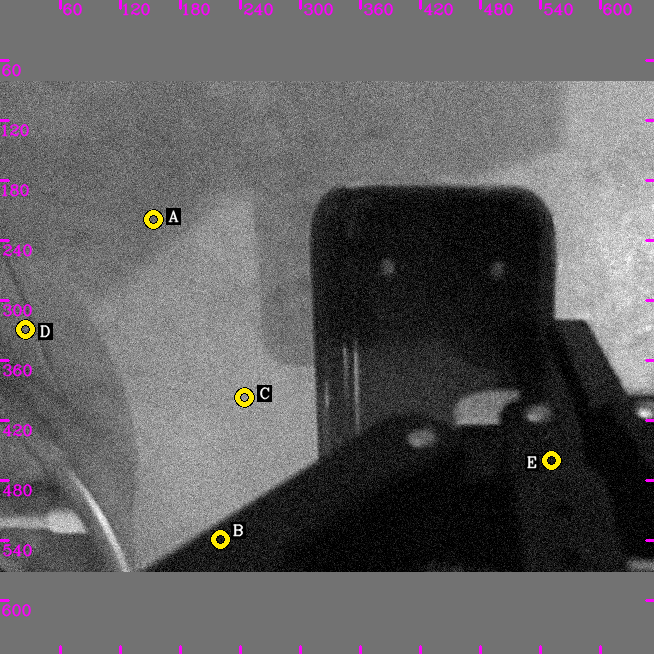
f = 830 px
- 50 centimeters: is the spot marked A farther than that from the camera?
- no
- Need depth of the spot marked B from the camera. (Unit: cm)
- about 10.2 centimeters
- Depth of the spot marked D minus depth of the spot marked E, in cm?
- about 17.5 centimeters
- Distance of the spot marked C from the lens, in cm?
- about 28.6 centimeters
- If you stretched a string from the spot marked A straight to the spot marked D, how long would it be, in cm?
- about 6.0 centimeters
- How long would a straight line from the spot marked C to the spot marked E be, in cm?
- about 18.3 centimeters
